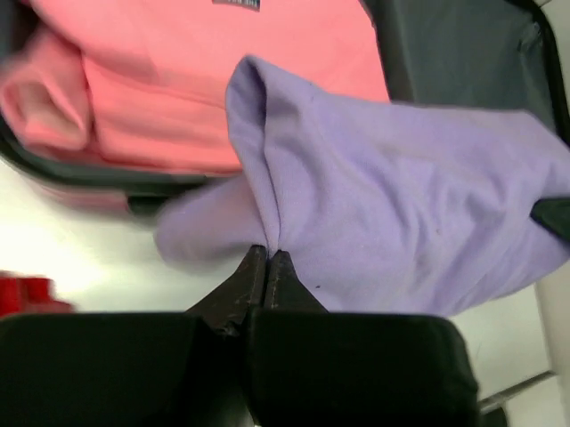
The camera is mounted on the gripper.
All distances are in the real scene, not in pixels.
Measured point to point, pixel (196,157) and pixel (362,36) are 10.2in apart.
In the real scene, pixel (193,61) and pixel (139,116) are separated by 3.1in, point to point.
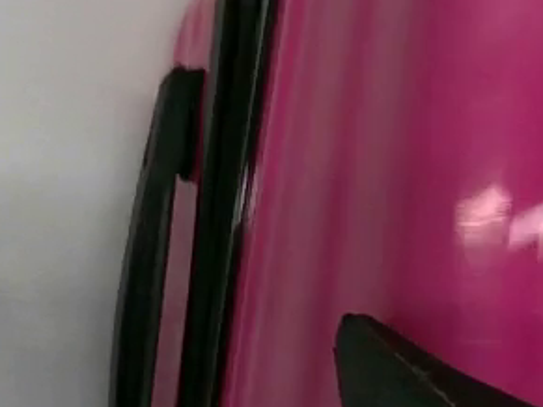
Measured point to point, pixel (409,383) and pixel (27,232) are 10.8in apart.
In the real scene, pixel (170,6) and pixel (525,387) are separated by 11.5in, point to point.
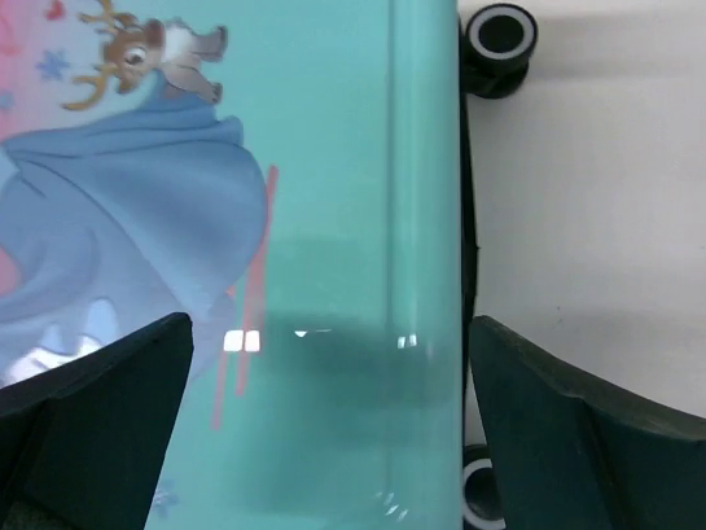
Measured point to point, pixel (292,290) and pixel (143,337) are 2.9in apart.
In the real scene, pixel (628,399) and pixel (62,420) are separated by 3.7in, point to point.
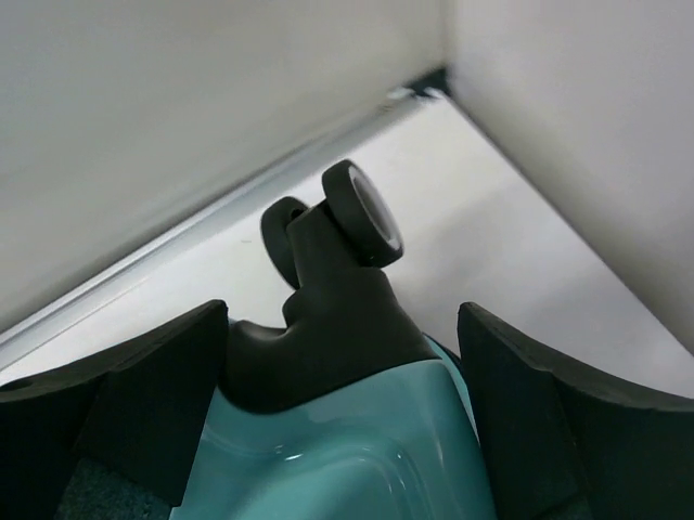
Measured point to point, pixel (114,187) and pixel (458,270) are 13.0in apart.
In the real scene, pixel (269,105) and pixel (310,64) are separated by 2.2in, point to point.
